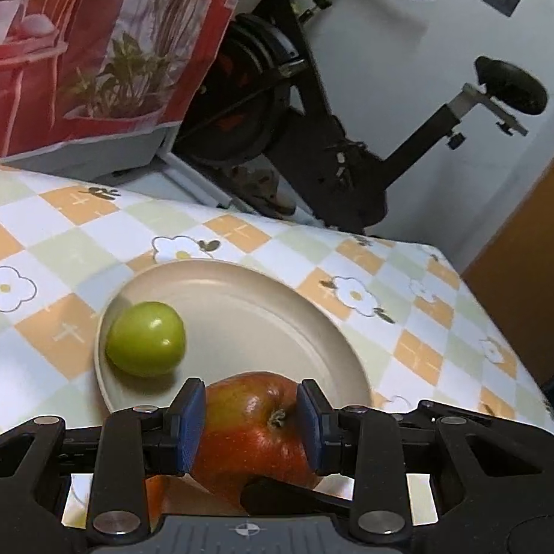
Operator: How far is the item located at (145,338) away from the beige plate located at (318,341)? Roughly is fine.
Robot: About 153 mm
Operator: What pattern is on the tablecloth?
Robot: Checks with white flowers
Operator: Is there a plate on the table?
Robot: Yes, there is.
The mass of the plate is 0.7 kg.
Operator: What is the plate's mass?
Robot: 0.7 kg
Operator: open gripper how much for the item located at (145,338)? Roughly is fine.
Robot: About 48 mm
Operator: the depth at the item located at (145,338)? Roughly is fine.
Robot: About 253 mm
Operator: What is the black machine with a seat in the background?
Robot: It is an exercise bike.
